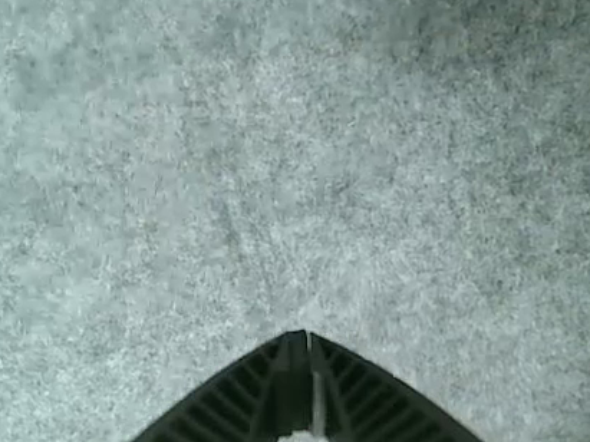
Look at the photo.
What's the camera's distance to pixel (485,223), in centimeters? roughly 22.0 cm
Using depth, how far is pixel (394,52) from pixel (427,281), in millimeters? roughly 80 mm
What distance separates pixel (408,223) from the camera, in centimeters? roughly 22.4 cm
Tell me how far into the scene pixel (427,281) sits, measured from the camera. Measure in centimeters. roughly 22.7 cm
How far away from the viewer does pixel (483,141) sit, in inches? roughly 8.4 in
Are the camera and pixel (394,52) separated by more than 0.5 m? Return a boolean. false
